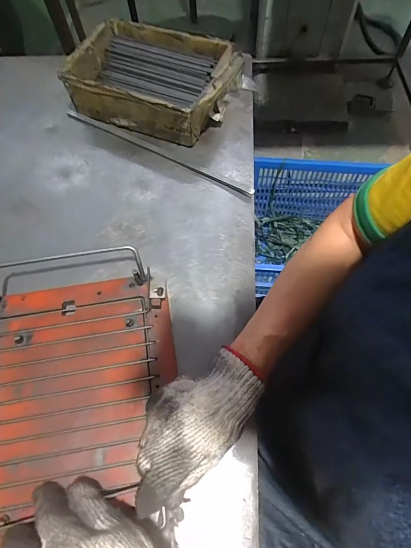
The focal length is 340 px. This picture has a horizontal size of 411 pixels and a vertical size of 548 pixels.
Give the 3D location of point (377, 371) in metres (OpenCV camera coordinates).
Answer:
(0.123, 0.070, 0.243)

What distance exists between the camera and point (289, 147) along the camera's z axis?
149.0cm

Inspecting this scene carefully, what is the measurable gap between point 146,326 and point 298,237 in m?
0.956

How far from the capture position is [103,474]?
34.6 cm

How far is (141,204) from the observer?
0.515 meters

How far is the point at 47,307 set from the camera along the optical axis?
1.410ft

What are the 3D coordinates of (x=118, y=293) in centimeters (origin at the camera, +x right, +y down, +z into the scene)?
(-11.2, 2.5, 43.5)

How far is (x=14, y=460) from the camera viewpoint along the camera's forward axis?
354 mm

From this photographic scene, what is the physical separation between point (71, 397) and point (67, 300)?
119 millimetres

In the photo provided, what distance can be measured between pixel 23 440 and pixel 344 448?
1.048 ft

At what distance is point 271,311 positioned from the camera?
0.345 metres

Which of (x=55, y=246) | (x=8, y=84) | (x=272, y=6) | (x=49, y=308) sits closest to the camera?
(x=49, y=308)

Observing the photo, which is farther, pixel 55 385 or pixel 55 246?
pixel 55 246

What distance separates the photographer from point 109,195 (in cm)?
52.2

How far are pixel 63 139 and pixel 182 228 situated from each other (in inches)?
11.19

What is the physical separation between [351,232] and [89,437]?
0.344m

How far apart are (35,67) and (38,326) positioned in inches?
24.18

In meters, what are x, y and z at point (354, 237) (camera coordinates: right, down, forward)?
(0.147, -0.036, 0.336)

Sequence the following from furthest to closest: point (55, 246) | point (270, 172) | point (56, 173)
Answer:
point (270, 172) → point (56, 173) → point (55, 246)

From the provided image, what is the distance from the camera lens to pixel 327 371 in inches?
12.14

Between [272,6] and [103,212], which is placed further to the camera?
[272,6]

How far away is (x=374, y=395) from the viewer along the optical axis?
9.56 inches

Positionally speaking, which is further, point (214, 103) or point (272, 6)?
point (272, 6)
